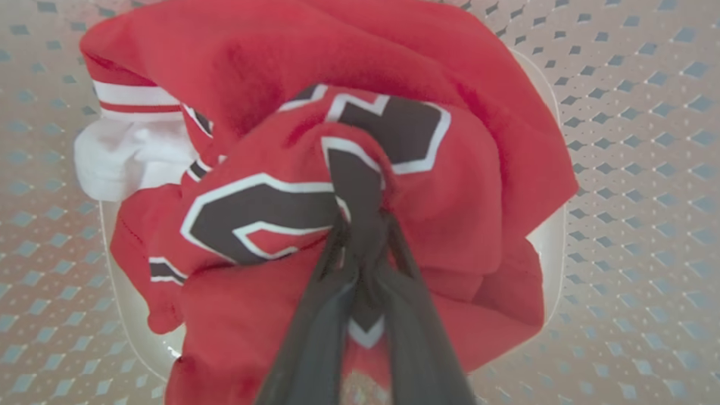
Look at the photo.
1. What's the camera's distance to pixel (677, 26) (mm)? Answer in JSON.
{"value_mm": 131}
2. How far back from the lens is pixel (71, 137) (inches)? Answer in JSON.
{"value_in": 6.3}
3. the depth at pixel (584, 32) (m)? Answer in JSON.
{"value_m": 0.161}
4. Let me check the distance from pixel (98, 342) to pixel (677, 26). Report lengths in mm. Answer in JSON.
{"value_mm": 274}
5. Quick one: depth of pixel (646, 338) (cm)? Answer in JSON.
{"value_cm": 17.0}
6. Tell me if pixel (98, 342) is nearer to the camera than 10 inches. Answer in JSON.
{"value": true}
